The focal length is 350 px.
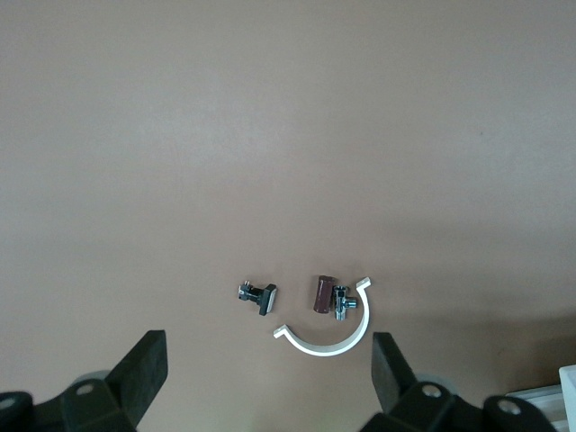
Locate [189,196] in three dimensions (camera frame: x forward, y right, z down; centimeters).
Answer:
(63.1, -18.4, -4.2)

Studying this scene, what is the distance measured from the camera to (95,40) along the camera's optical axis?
23.92 inches

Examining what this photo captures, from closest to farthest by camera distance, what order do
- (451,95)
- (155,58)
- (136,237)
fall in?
(451,95)
(155,58)
(136,237)

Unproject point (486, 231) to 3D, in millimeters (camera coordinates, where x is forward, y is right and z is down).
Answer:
(591, 333, 20)

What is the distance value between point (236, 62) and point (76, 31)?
0.956 ft

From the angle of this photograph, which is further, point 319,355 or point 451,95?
point 319,355

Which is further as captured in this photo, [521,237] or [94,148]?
[94,148]

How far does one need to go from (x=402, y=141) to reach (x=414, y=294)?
0.878 feet

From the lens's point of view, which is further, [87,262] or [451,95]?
[87,262]

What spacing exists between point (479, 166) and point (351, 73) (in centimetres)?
26.3

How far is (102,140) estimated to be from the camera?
0.632 metres

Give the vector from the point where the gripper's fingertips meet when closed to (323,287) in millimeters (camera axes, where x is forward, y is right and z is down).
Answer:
(443, 67, 55)

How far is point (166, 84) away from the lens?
0.607 metres

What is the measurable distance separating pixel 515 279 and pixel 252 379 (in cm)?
51.0

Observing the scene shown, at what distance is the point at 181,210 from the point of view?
636 millimetres

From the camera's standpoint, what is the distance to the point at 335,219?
612mm

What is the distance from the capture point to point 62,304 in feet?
2.246

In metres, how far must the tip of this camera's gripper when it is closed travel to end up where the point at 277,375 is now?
0.552

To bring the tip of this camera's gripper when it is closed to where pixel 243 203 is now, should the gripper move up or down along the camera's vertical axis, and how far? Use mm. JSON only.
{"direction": "up", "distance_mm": 91}

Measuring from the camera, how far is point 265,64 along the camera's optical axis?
0.586 meters

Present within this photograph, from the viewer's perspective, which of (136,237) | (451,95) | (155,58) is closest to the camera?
(451,95)

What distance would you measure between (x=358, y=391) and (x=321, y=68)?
1.912ft

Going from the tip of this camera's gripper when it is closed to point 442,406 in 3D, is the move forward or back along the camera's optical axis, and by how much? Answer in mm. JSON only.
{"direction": "back", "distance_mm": 66}

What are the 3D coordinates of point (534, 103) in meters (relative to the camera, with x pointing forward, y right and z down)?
(0.556, 0.391, -0.188)

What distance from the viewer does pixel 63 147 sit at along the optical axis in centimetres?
64.0

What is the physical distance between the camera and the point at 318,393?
660 mm

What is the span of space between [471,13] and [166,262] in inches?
26.20
